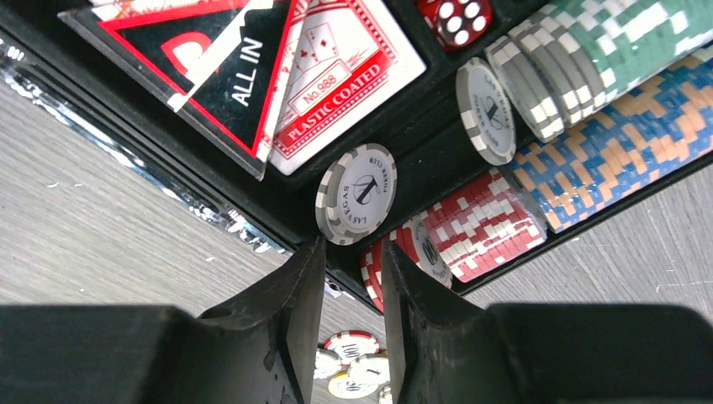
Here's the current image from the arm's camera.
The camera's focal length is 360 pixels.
[request] What is the depth value of pixel x=150, y=95 in centimeters?
[reply] 10.8 centimetres
[request] For this image, determine the depth of pixel x=339, y=192. Report lengths in centimeters.
[reply] 14.3 centimetres
[request] Kindly provide the distance between pixel x=125, y=93 and pixel x=337, y=332. Report lengths in centimeters.
[reply] 19.7 centimetres
[request] What's farther from the viewpoint: pixel x=346, y=291 or pixel x=125, y=93?
[reply] pixel x=346, y=291
[request] Compute the depth of pixel x=147, y=238 in camera coordinates. Report lengths in centimeters.
[reply] 18.7 centimetres
